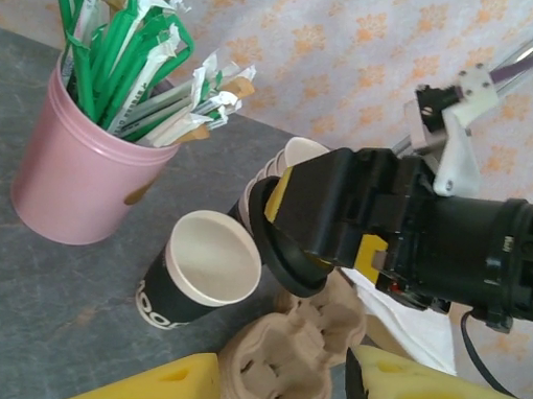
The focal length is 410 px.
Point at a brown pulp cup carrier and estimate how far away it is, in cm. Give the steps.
Pixel: (277, 361)
Opposite edges: (259, 319), (330, 393)
Apparent span = √((330 - 259)² + (393 - 319)²) = 103 px
Physical span ≈ 10.2 cm
Distance = focal length × physical span / apparent span = 410 × 10.2 / 103 = 40.6 cm
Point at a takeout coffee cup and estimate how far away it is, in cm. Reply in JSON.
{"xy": [207, 268], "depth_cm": 34.7}
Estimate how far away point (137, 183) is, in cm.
34.1
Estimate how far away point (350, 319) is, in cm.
49.0
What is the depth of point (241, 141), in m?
0.644
